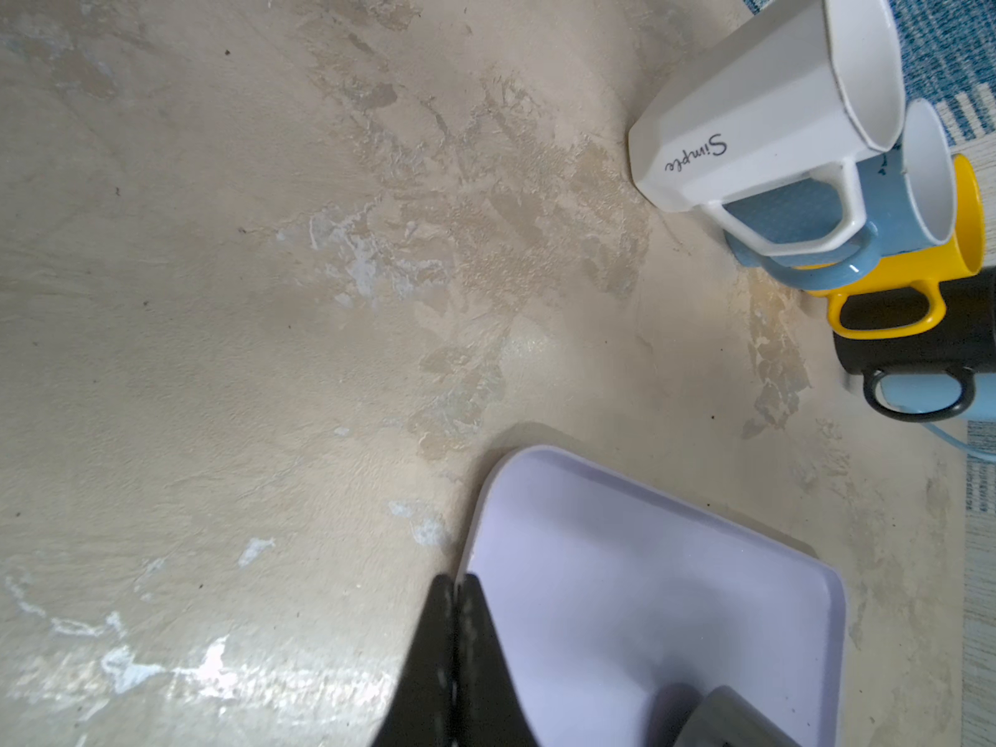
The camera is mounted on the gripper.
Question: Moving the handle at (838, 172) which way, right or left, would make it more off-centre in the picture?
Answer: right

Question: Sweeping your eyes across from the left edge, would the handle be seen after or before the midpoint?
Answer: after

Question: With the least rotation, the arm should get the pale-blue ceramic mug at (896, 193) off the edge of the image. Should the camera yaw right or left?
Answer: left

